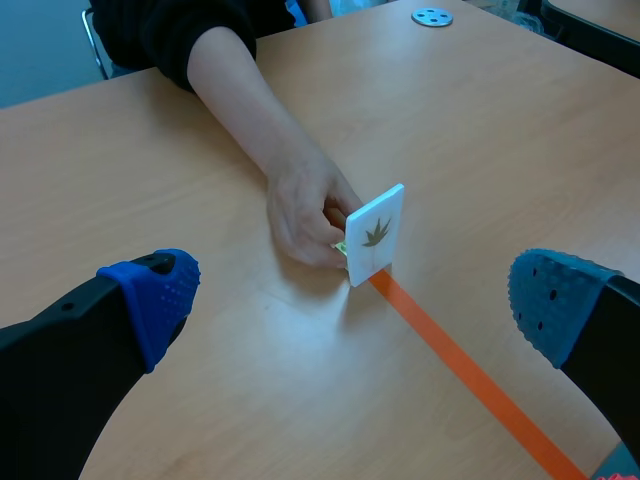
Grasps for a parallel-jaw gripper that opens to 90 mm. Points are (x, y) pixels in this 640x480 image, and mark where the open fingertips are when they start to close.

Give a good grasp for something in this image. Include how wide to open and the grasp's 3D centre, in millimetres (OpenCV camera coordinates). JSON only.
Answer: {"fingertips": [[336, 254], [404, 205]], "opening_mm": 78, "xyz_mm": [38, -15, 314]}

